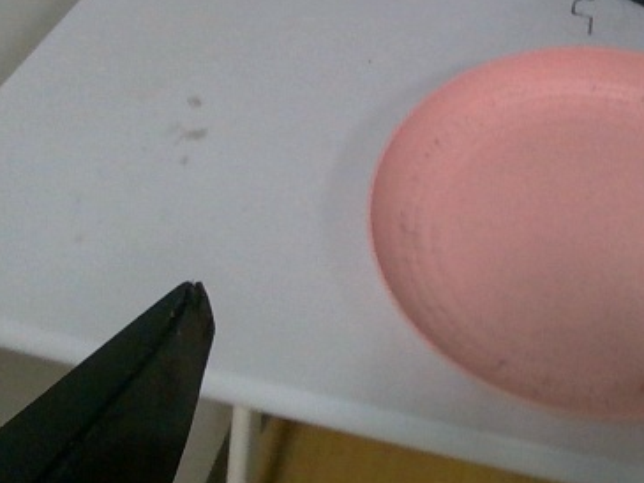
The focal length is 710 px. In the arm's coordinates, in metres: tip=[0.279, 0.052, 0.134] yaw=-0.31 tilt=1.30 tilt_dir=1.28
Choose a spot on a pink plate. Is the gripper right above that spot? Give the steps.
Pink plate: at (597, 230)
Spot straight below the gripper: below the image
Error right in the image: about 0.074 m
Error up in the image: about 0.177 m
Image right, in the arm's axes = (cos(yaw), sin(yaw)) = (cos(-0.31), sin(-0.31)) = (0.952, -0.305)
Image up, in the arm's axes = (-sin(yaw), cos(yaw)) = (0.305, 0.952)
Move = error right * image right + error up * image up = 0.074 * (0.952, -0.305) + 0.177 * (0.305, 0.952) = (0.124, 0.146) m
New position = tip + move = (0.279, 0.052) + (0.124, 0.146) = (0.403, 0.198) m
Length of the move = sqrt(0.124^2 + 0.146^2) = 0.192 m
Lined up (within 0.02 m)? 0.192 >= 0.02, so no
